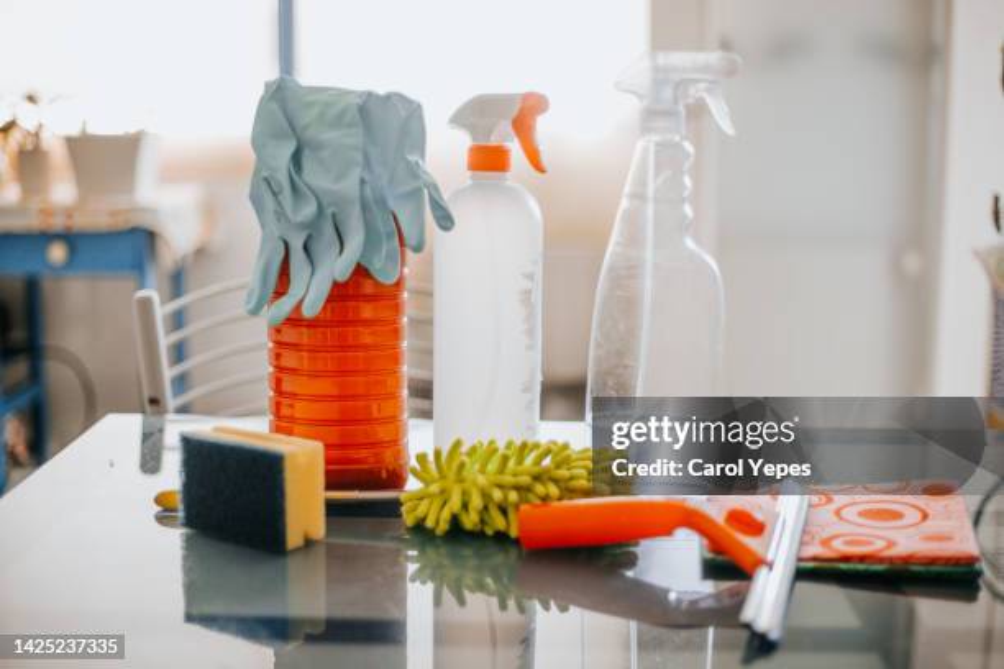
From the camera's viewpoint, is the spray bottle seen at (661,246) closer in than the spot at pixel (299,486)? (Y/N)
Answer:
N.
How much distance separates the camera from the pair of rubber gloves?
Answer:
About 114.6 centimetres.
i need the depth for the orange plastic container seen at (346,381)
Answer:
Close to 115.3 centimetres.
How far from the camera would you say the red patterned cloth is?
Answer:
Somewhere near 108.1 centimetres.
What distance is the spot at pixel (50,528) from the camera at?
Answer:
112.4 centimetres, roughly.
